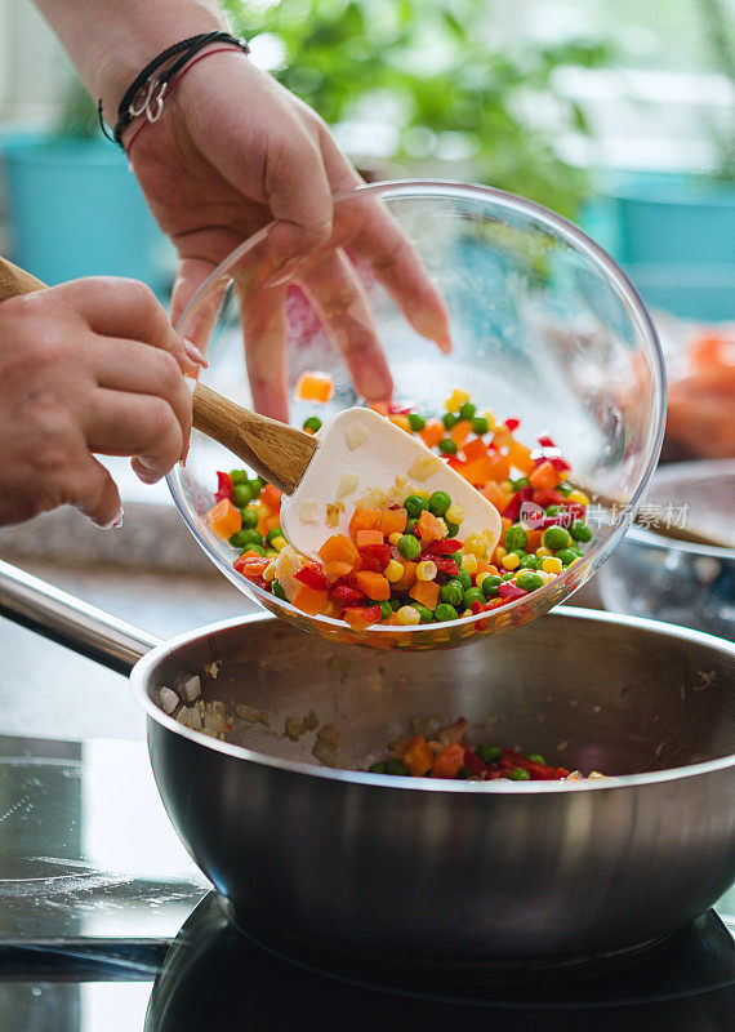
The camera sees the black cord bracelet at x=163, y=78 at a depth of 31.1 inches.
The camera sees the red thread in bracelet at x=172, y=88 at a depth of 31.1 inches.
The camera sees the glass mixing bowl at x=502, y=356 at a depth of 32.3 inches.
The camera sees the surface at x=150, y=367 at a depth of 24.4 inches.
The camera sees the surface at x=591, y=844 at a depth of 23.1 inches.
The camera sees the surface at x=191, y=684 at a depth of 27.4 inches.
